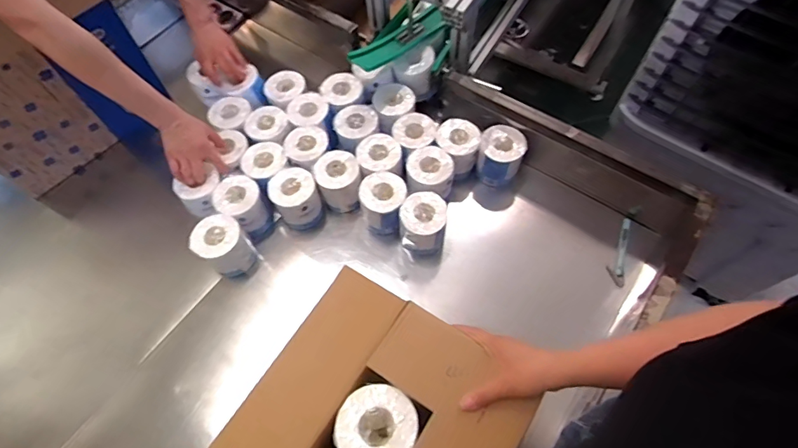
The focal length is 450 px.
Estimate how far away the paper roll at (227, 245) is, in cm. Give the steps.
Endpoints: (198, 222), (252, 267)
Actual span: about 15.1 cm
Span in pixels = sqrt((252 - 198)^2 + (267 - 222)^2) = 70 px
Distance = focal length * actual span / span in pixels = 450 * 15.1 / 70 = 97.1 cm
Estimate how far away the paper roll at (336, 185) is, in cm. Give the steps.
Endpoints: (337, 149), (337, 213)
Actual span: about 14.1 cm
Span in pixels = 213 - 149 = 64 px
Distance = focal length * actual span / span in pixels = 450 * 14.1 / 64 = 99.1 cm
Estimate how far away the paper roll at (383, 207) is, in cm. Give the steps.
Endpoints: (382, 171), (382, 236)
Actual span: about 14.2 cm
Span in pixels = 236 - 171 = 65 px
Distance = focal length * actual span / span in pixels = 450 * 14.2 / 65 = 98.3 cm
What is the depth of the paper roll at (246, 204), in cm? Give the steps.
Endpoints: (218, 184), (273, 229)
Actual span: about 15.7 cm
Span in pixels = sqrt((273 - 218)^2 + (229 - 184)^2) = 71 px
Distance = focal length * actual span / span in pixels = 450 * 15.7 / 71 = 99.5 cm
